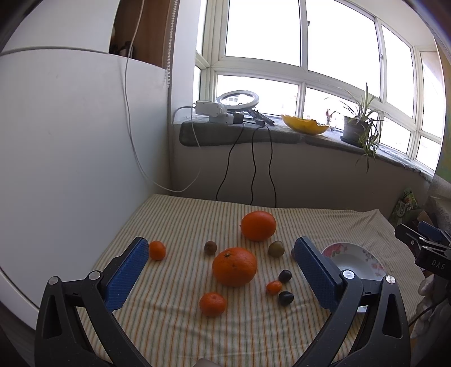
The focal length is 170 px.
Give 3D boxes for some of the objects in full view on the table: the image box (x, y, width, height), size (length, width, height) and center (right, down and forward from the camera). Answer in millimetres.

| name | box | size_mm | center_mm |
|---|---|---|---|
| orange fruit | [199, 292, 27, 25] | [35, 31, 29] | [-18, 175, 202] |
| black round fruit | [278, 291, 16, 15] | [23, 20, 19] | [96, 182, 217] |
| orange fruit | [266, 280, 16, 15] | [22, 17, 20] | [79, 171, 236] |
| orange fruit | [212, 247, 45, 40] | [62, 55, 52] | [14, 141, 251] |
| brown round fruit | [268, 241, 17, 17] | [25, 24, 24] | [100, 132, 313] |

